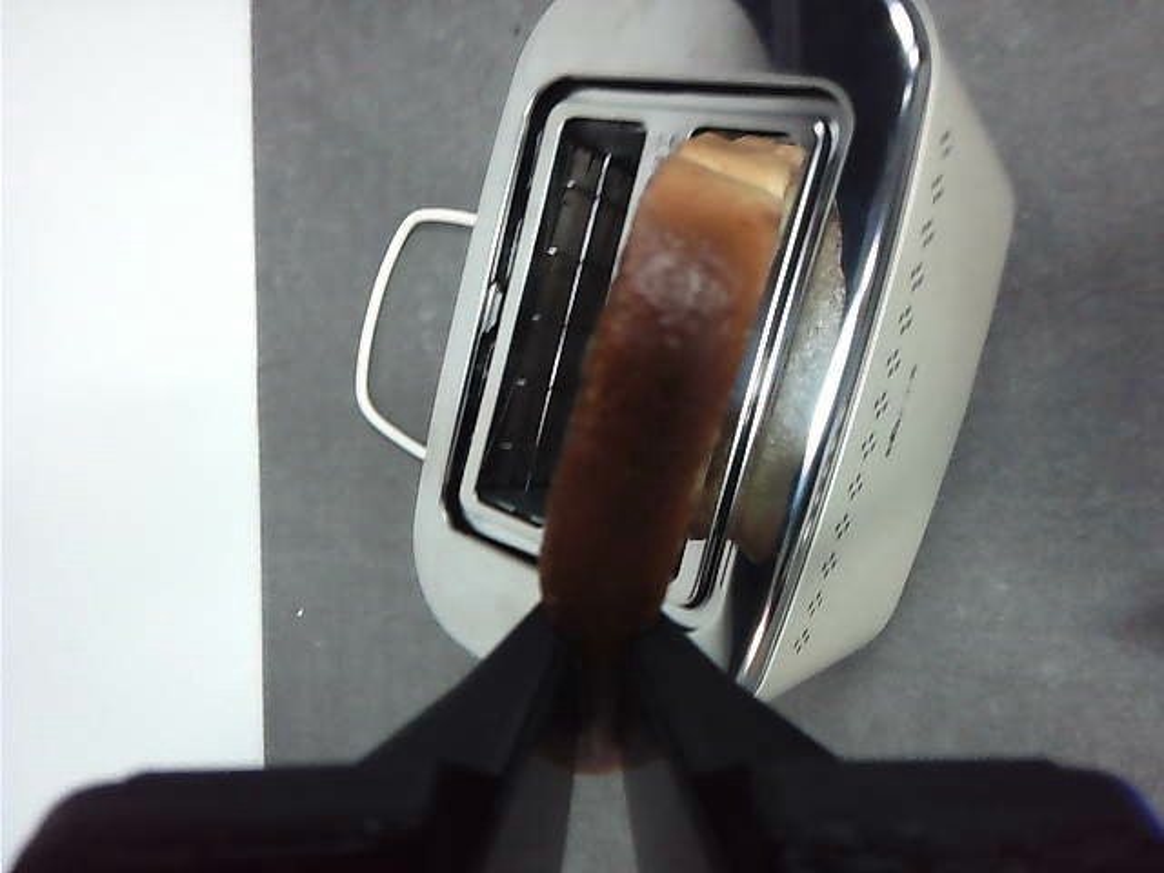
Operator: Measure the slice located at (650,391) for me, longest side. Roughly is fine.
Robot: About 7 centimetres.
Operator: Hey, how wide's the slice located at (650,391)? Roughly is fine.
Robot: Close to 2 centimetres.
